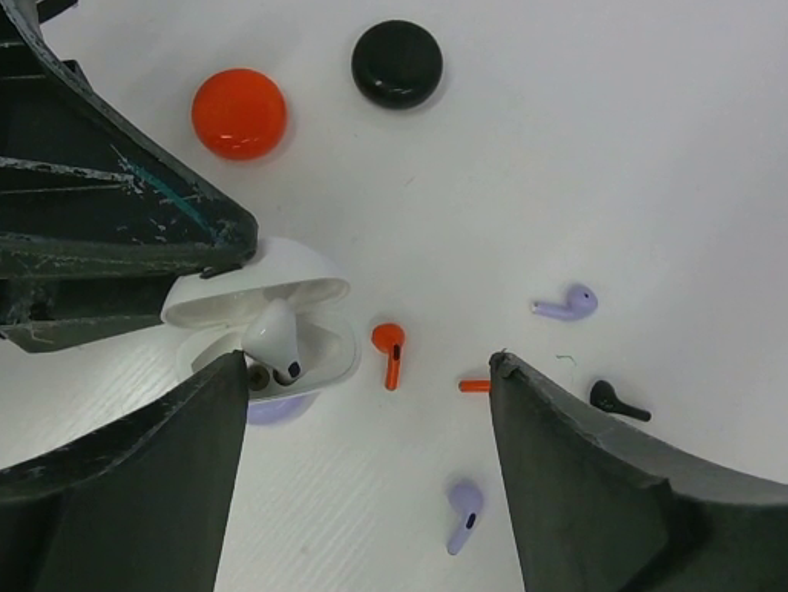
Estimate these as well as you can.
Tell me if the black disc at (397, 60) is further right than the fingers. Yep.
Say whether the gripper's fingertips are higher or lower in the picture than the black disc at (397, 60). The gripper's fingertips are lower in the picture.
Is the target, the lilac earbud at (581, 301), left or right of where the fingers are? From what I can see, right.
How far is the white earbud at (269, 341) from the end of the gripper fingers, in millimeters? 25 millimeters.
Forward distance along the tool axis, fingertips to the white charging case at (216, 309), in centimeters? 1.0 centimeters in the pointing direction.
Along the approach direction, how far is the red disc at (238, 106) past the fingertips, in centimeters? Around 18.8 centimeters to go.
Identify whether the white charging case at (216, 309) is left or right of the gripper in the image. Left, judging by the image.
